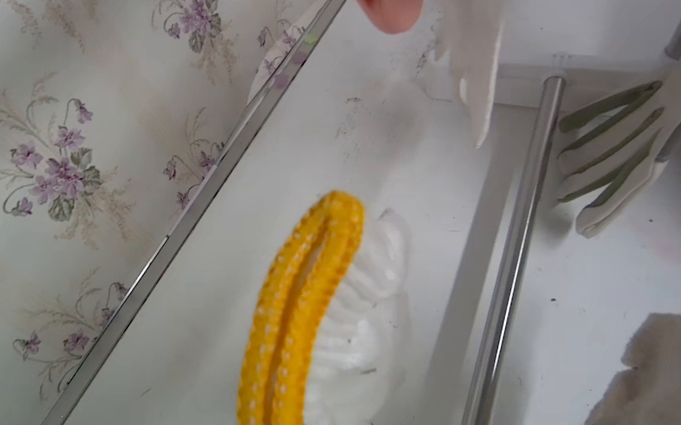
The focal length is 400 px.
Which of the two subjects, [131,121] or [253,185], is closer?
[131,121]

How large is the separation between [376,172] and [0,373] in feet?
1.29

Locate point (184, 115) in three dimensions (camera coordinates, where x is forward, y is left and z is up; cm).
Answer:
(44.9, 18.5, 10.8)

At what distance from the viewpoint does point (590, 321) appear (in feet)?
1.06

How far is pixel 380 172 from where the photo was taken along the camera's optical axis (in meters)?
0.43

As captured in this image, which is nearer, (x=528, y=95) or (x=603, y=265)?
(x=603, y=265)

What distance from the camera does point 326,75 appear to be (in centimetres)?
52.7

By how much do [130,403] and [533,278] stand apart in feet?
1.15

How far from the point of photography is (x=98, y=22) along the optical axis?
13.26 inches

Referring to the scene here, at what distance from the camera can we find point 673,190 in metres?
0.37

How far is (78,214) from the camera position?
35.5 centimetres

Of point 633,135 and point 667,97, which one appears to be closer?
point 667,97

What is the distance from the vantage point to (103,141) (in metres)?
0.36

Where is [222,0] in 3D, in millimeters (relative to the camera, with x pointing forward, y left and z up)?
(469, 145, 243)

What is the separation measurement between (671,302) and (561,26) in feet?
1.00

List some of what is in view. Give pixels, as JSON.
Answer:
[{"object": "glove", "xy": [297, 320]}]

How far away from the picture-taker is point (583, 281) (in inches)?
13.31

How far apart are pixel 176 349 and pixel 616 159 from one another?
1.262ft
